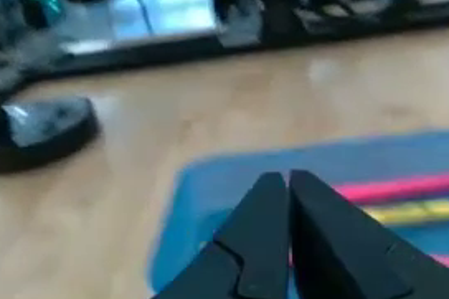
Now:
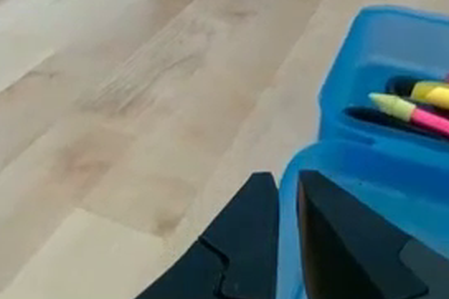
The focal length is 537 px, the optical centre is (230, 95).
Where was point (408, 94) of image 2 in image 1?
hidden
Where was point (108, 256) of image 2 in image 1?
out of view
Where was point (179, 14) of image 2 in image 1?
[31, 219]
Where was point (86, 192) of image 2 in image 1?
out of view
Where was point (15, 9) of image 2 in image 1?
out of view
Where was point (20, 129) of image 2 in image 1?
out of view
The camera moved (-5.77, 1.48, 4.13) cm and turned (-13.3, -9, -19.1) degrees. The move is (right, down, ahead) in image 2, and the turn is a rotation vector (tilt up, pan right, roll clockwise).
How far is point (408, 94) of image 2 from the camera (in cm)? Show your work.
Match in image 1: hidden, so can't triangulate
Estimated depth: about 31.5 cm
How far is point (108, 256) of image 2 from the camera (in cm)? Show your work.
Match in image 1: out of view, so can't triangulate
Estimated depth: about 22.4 cm
